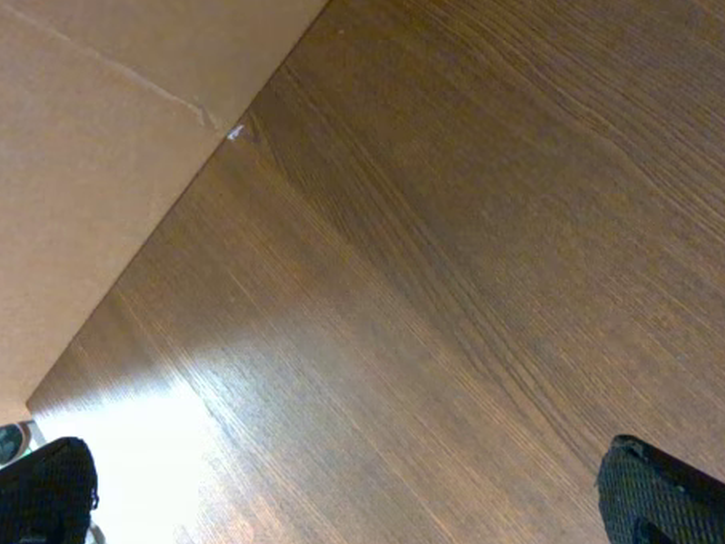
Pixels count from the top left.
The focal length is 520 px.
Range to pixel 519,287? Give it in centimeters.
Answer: 37.3 centimeters
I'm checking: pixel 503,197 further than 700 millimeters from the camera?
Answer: no
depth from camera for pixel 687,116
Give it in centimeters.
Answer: 34.1 centimeters
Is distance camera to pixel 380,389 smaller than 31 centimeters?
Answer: no
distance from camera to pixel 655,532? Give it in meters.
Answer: 0.081 meters
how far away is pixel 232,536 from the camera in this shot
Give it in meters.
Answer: 0.450 meters
